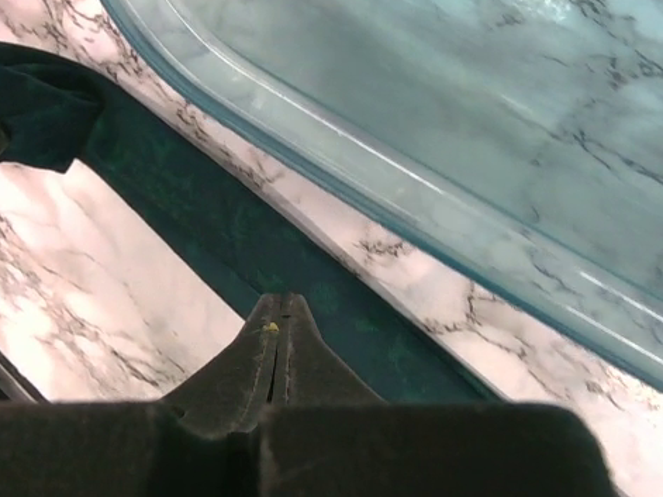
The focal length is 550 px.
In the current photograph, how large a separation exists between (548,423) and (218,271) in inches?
7.85

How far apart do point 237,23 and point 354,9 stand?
4.5cm

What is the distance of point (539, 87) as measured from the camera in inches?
6.58

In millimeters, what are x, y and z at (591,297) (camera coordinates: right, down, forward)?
(82, 16, 179)

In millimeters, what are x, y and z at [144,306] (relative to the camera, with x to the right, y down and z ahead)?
(-87, 27, 255)

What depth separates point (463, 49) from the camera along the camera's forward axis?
0.172m

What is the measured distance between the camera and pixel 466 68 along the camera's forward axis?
174 mm

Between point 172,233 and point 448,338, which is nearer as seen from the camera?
point 448,338

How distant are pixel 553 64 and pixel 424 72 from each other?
0.039m

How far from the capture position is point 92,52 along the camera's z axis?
0.226 meters

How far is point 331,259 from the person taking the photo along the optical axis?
209 millimetres

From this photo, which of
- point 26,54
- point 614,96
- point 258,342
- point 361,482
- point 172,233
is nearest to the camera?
point 361,482

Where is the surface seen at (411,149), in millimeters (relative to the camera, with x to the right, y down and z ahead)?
(27, -33, 187)

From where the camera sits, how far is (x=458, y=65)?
0.174 meters

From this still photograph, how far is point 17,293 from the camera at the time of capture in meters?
0.289

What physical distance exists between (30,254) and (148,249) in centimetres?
7.9

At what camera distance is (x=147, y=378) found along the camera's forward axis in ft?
0.878

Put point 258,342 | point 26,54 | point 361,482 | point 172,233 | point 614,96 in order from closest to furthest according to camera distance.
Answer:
1. point 361,482
2. point 258,342
3. point 614,96
4. point 26,54
5. point 172,233

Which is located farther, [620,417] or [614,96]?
[620,417]

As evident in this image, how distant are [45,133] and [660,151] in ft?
0.682

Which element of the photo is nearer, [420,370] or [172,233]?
[420,370]

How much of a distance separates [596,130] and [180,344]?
7.43 inches

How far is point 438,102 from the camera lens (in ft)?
0.589
